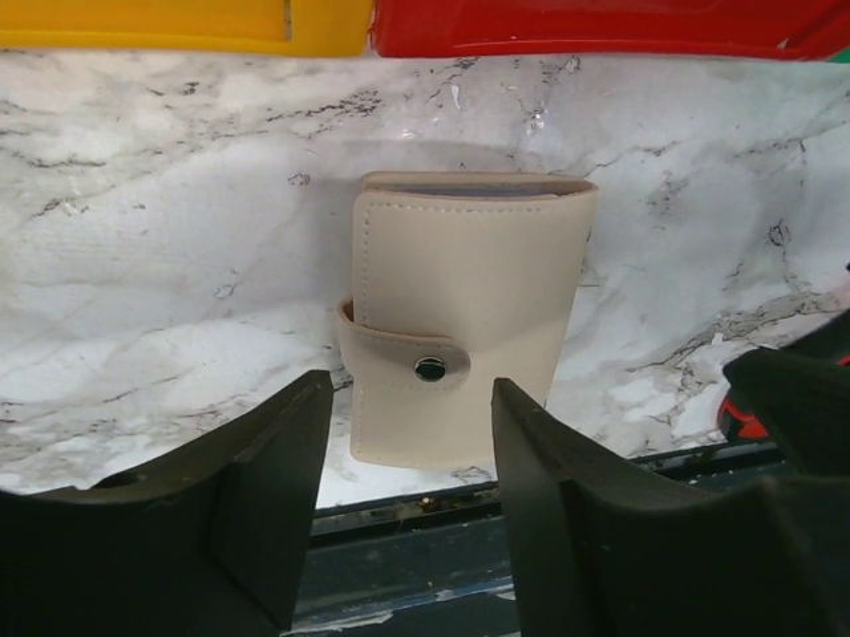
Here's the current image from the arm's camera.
* **measured depth of the yellow bin at <275, 27>:** 10.0 cm
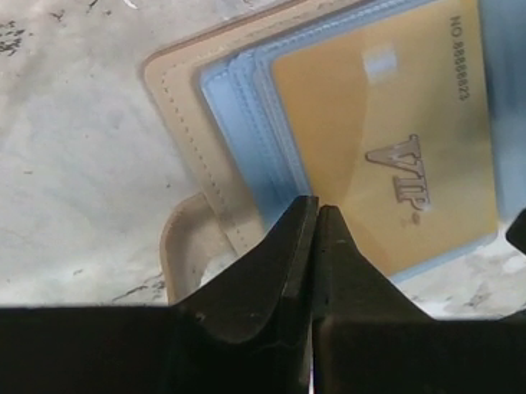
* **measured depth of the gold card:** 14.7 cm
